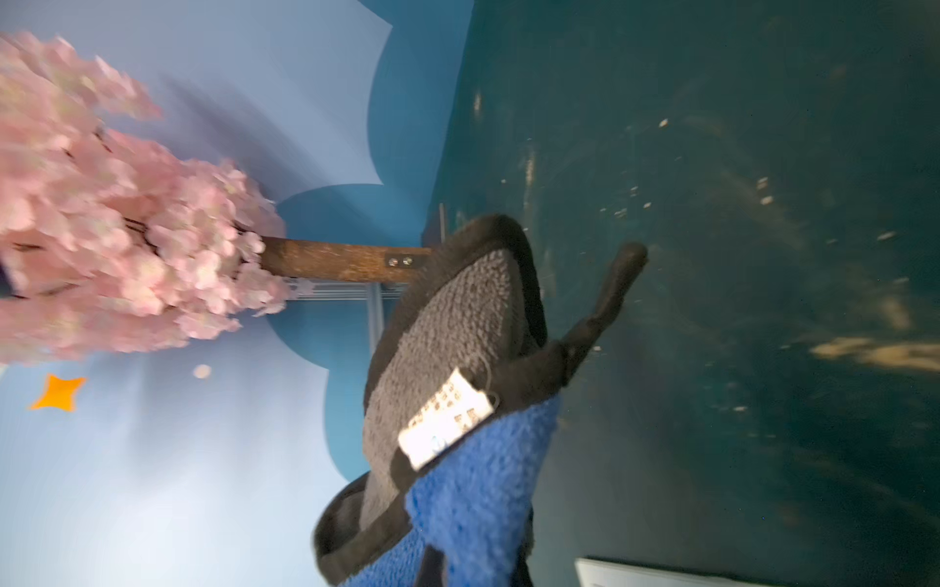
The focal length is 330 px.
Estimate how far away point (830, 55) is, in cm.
9.8
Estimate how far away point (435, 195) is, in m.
0.524
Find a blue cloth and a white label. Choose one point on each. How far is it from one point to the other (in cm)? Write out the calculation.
Blue cloth: at (468, 504), depth ≈ 7.1 cm
White label: at (458, 406), depth ≈ 7.8 cm
Gap in the image plane ≈ 1.8 cm
Depth gap = 7.8 − 7.1 = 0.7 cm
Total distance = √(gap in the image plane² + depth gap²) = √(1.8² + 0.7²) = 1.9 cm
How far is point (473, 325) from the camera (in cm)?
8.2
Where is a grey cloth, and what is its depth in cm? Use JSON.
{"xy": [468, 331], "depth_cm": 8.2}
